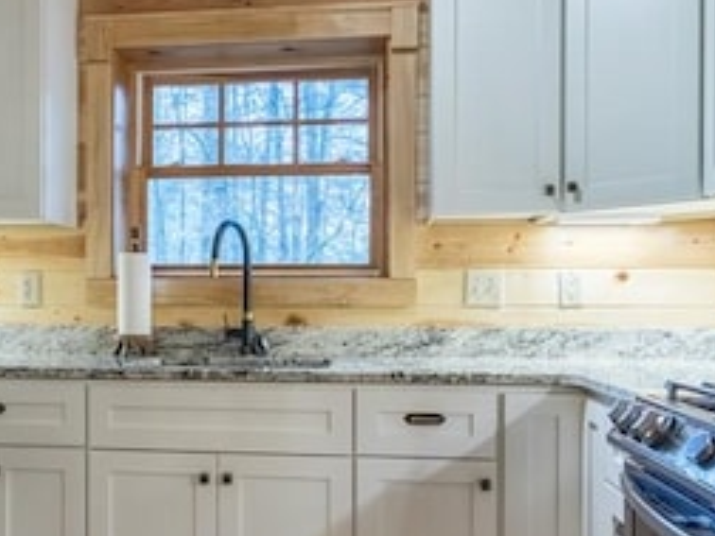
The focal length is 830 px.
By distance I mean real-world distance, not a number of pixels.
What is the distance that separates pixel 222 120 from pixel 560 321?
142cm

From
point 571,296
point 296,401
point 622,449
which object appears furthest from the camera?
point 571,296

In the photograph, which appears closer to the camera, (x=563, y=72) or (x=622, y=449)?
(x=622, y=449)

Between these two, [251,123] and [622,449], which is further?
[251,123]

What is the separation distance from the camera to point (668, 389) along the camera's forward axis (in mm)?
1812

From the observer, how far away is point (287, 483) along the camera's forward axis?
2326 mm

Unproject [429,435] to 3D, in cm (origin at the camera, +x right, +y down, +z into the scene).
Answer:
(19, 47, 232)

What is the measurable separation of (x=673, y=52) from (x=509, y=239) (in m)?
0.81

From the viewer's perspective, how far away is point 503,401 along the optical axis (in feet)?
7.65

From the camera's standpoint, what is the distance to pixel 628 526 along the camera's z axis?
68.0 inches

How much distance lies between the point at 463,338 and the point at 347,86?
103 cm

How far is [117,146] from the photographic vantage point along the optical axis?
3.05 meters

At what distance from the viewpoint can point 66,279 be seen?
2.99 meters

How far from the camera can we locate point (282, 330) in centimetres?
292

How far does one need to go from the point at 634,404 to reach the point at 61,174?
6.64 feet

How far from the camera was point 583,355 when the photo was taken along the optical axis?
2.87 metres

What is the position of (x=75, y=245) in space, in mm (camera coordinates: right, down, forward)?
(-1055, -82, 3007)

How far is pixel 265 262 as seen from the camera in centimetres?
307

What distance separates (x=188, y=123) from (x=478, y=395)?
1563 mm

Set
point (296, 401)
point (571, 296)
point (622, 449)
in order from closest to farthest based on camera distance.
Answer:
point (622, 449) → point (296, 401) → point (571, 296)

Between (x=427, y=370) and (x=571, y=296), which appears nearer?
(x=427, y=370)

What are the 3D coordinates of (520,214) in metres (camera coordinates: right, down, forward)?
(0.49, -0.16, 2.68)

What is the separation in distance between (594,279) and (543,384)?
0.72 metres
